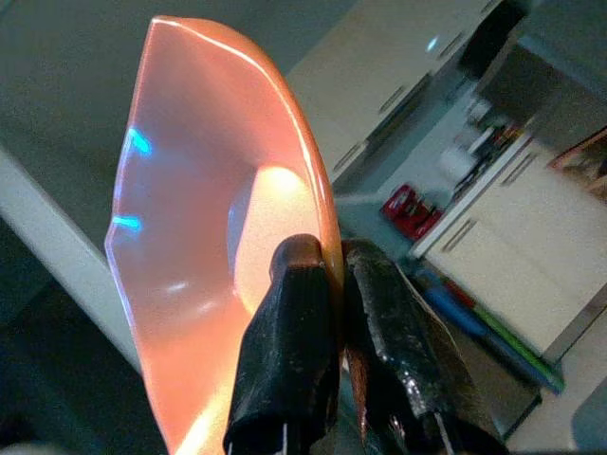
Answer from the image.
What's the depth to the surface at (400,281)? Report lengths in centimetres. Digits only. 7.2
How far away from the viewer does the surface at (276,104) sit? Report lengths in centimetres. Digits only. 9.7
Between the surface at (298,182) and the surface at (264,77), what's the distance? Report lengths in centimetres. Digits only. 5.2
